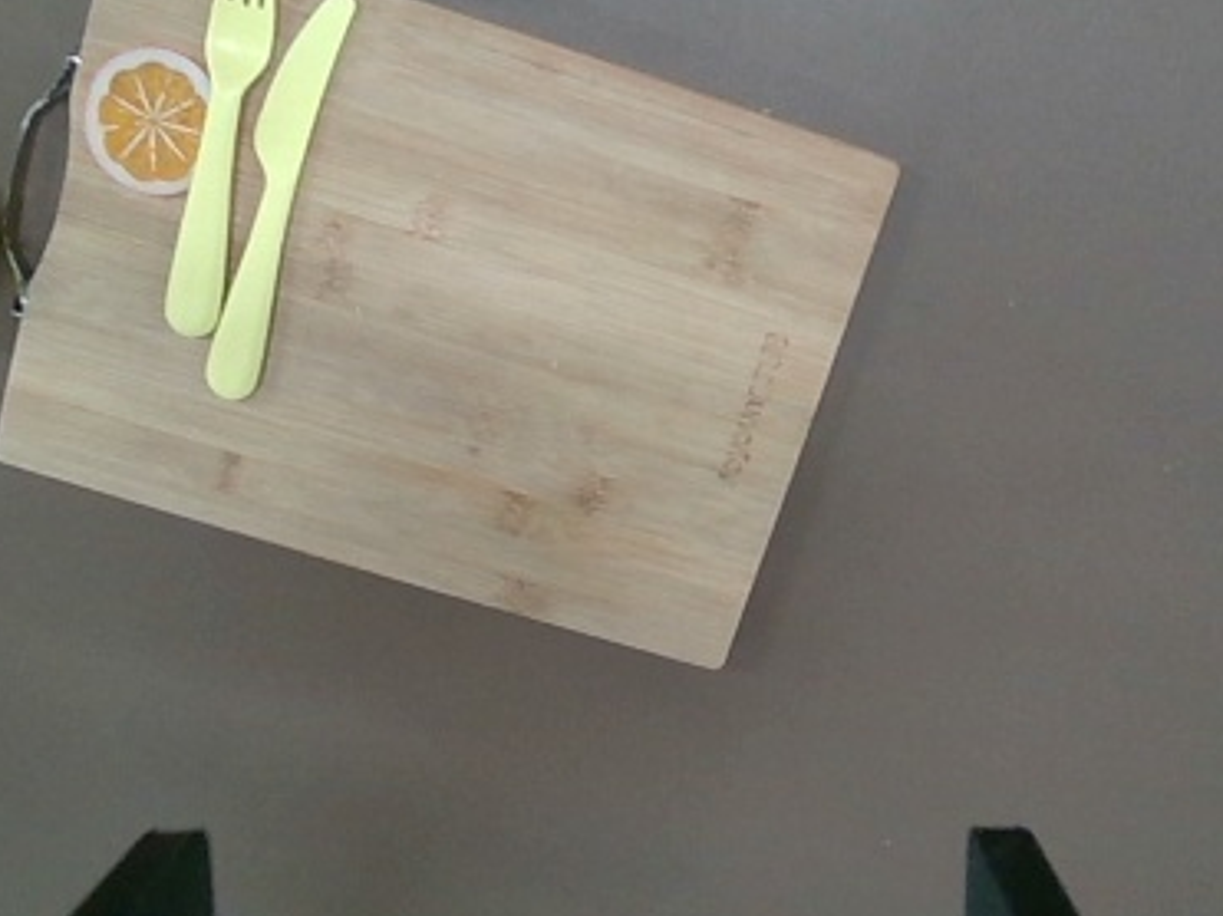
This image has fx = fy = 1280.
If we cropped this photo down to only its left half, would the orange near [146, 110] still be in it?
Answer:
Yes
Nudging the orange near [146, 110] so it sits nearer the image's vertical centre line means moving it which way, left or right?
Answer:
Right
